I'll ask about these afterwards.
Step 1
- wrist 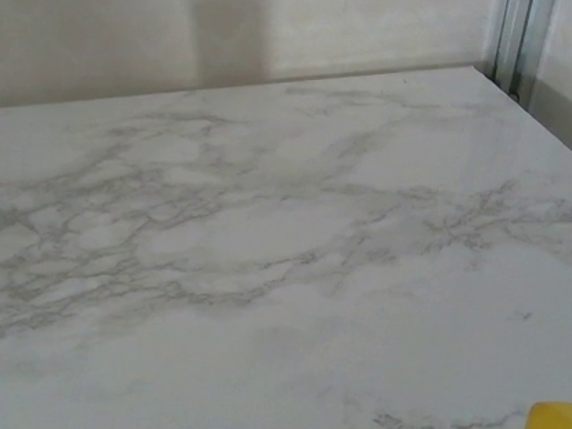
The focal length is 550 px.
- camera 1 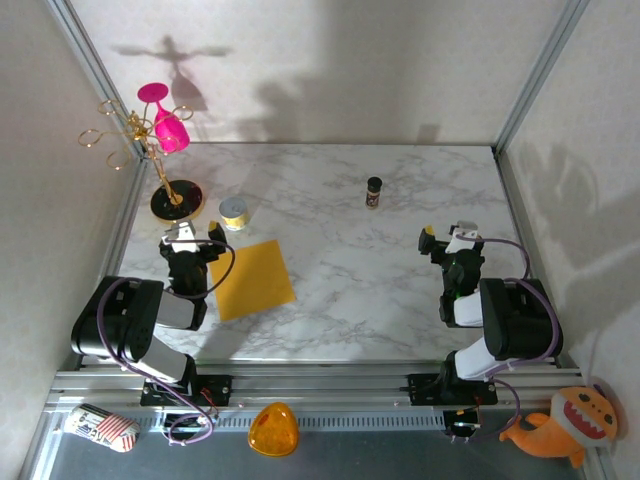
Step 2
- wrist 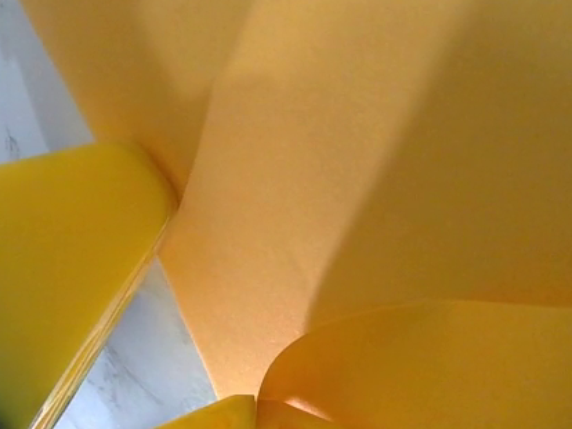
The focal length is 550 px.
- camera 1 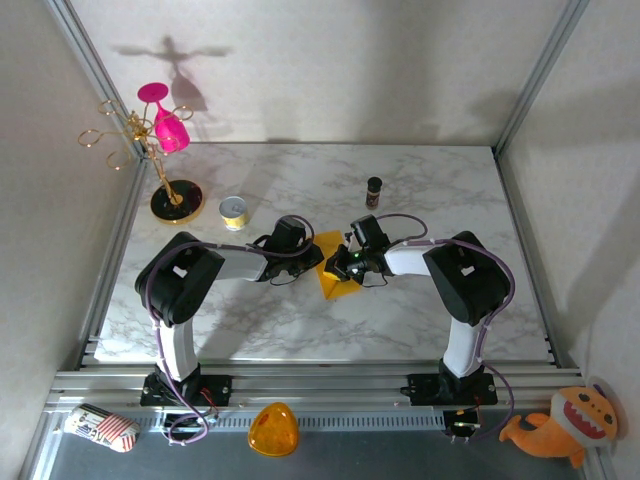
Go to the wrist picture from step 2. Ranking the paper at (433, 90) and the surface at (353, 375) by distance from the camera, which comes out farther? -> The surface at (353, 375).
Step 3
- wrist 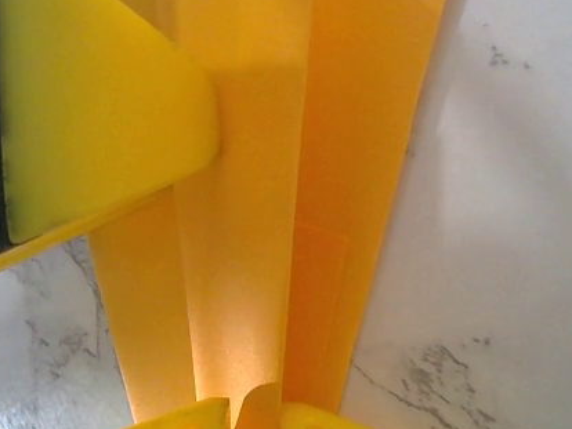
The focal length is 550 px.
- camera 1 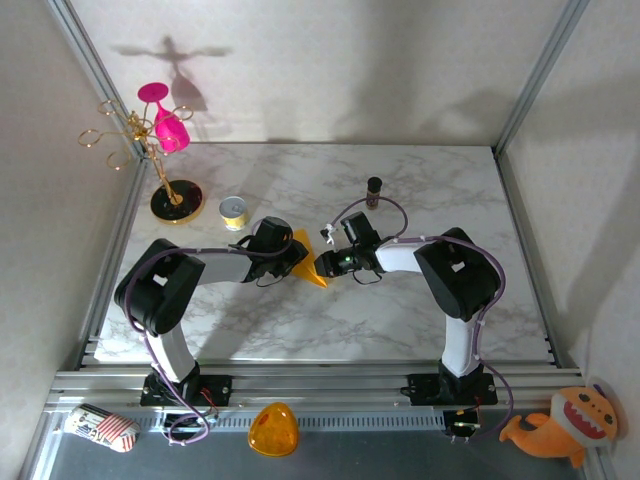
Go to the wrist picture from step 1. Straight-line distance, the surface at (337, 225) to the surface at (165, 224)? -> Approximately 10.0 cm.
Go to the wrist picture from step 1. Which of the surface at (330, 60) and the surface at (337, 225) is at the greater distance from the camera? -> The surface at (330, 60).
